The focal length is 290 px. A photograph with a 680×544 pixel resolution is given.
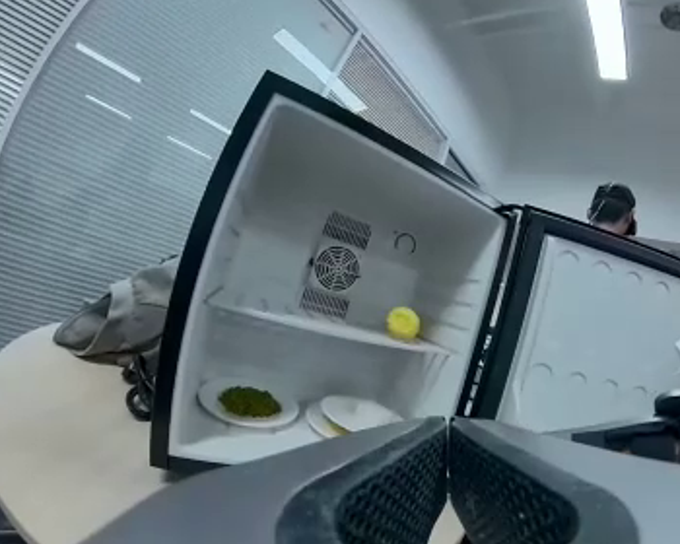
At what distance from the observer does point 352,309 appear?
566 mm

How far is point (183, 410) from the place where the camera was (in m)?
0.323

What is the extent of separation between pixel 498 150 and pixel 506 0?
1.439 meters

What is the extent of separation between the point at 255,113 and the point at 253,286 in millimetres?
288

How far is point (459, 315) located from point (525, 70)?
9.684ft

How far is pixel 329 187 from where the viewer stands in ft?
1.671

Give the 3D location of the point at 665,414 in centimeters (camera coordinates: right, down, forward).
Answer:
(14.4, 7.2, 7.3)

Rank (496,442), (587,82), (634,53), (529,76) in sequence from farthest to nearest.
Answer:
(529,76) > (587,82) > (634,53) > (496,442)

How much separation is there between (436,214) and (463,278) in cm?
12.2

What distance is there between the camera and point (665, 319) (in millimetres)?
269

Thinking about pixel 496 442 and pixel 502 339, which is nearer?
pixel 496 442

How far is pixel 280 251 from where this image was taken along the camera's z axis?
0.529 m

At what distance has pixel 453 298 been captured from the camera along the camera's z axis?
0.469 metres

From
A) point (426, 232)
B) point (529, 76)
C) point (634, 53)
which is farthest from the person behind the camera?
point (529, 76)

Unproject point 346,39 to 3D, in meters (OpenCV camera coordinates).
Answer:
(-0.047, -1.299, 1.443)

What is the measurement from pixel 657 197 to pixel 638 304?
2.546m

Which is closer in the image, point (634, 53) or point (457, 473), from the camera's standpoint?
point (457, 473)

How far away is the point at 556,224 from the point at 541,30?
8.384ft

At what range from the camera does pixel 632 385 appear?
0.923 feet

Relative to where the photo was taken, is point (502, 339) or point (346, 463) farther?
point (502, 339)

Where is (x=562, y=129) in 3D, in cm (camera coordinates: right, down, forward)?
(218.0, -153.5, 224.3)

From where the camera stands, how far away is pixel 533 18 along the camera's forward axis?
151.4cm

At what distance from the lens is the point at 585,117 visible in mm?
2055
